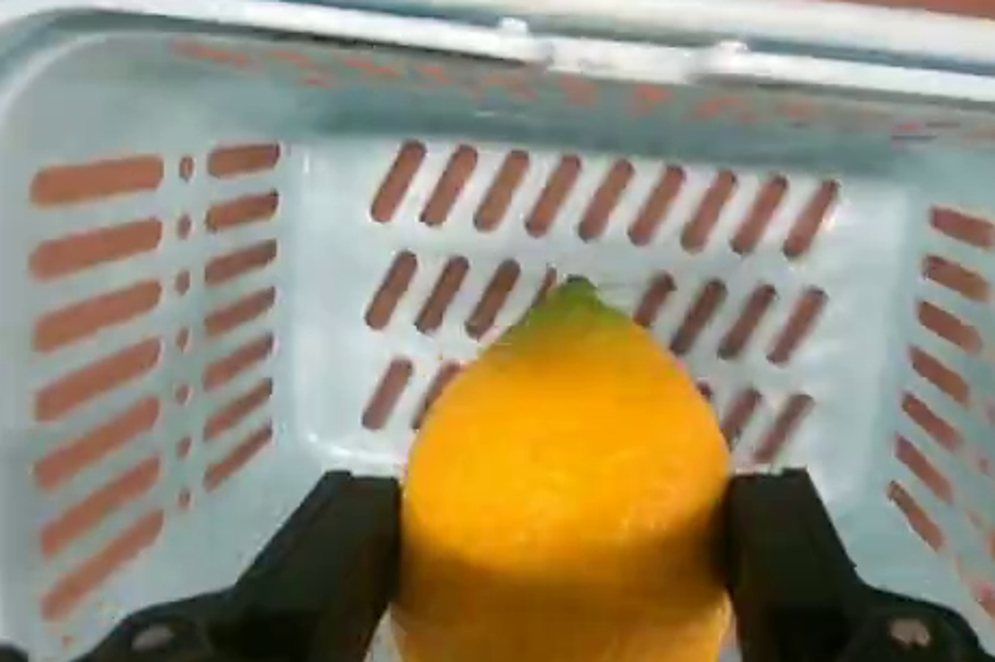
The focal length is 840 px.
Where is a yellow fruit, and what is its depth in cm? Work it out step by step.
Position in the image: (564, 609)
Edges: (404, 509), (717, 509)
Apparent span = 717 - 404 = 313 px
True span ~ 4.9 cm
Depth = focal length * true span / apparent span = 840 * 4.9 / 313 = 13.2 cm
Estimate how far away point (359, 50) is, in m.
0.183
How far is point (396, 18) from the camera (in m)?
0.170
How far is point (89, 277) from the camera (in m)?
0.226
